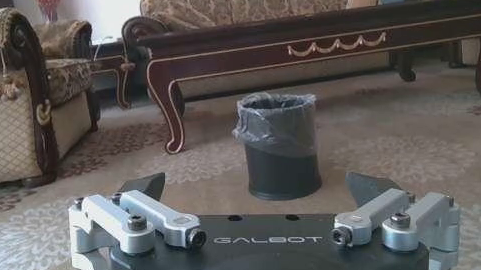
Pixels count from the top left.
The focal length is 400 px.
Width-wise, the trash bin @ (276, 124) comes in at 20.0 centimeters.
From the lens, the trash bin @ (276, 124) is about 107.9 centimeters away.
